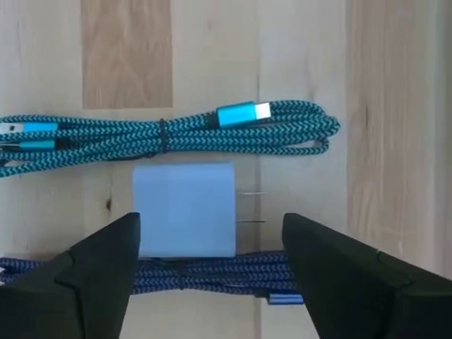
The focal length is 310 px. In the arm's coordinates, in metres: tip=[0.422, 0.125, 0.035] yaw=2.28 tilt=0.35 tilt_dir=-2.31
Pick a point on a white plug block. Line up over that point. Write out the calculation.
White plug block: pixel (185, 209)
Where the gripper would land: (210, 215)
Error right in the picture ≈ -0.010 m
Error up in the picture ≈ 0.002 m
Picture right, in the arm's axes = (cos(yaw), sin(yaw)) = (cos(2.28), sin(2.28)) = (-0.651, 0.759)
Picture up, in the arm's axes = (-sin(yaw), cos(yaw)) = (-0.759, -0.651)
Move = error right * picture right + error up * picture up = -0.010 * (-0.651, 0.759) + 0.002 * (-0.759, -0.651) = (0.005, -0.009) m
Target = tip + move = (0.422, 0.125) + (0.005, -0.009) = (0.427, 0.116) m
Length of the move = sqrt(0.005^2 + (-0.009)^2) = 0.010 m
Lined up to begin with (within 0.02 m)? 0.010 < 0.02, so yes
